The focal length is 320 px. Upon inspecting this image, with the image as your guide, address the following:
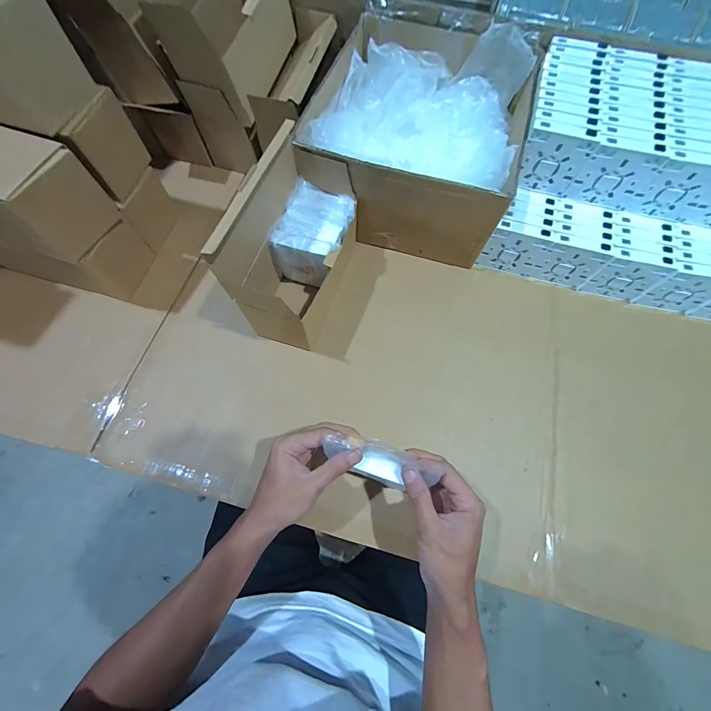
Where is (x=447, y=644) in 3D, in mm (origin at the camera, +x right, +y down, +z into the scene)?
(84, 267, 293)

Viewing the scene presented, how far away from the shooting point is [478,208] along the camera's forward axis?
1.402ft

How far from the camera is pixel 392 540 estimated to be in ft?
1.27

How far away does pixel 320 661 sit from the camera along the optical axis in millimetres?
344

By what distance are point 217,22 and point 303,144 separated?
237mm

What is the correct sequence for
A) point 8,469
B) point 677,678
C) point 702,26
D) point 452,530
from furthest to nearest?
point 702,26
point 8,469
point 677,678
point 452,530

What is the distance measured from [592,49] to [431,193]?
14.06 inches

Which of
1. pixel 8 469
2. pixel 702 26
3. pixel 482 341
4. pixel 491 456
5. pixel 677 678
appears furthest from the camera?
pixel 702 26

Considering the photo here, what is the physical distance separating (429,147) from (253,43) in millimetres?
297

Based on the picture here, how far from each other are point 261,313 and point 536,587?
1.533 feet

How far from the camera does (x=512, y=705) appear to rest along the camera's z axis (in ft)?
3.00

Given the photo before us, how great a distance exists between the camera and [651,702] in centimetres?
95.8

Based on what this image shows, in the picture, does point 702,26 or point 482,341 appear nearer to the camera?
point 482,341

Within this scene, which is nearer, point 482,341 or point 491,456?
point 491,456

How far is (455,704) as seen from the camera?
0.925 feet

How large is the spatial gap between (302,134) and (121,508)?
4.073ft

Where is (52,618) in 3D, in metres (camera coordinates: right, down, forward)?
(-0.929, 0.807, 0.973)

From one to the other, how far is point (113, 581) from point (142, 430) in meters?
0.98

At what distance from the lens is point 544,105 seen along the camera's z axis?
1.421 ft

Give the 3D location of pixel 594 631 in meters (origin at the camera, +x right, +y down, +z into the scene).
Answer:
(0.749, 0.866, 0.995)

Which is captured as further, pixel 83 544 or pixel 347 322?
pixel 83 544

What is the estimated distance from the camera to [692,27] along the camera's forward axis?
5.461 ft

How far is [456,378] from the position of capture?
468 millimetres
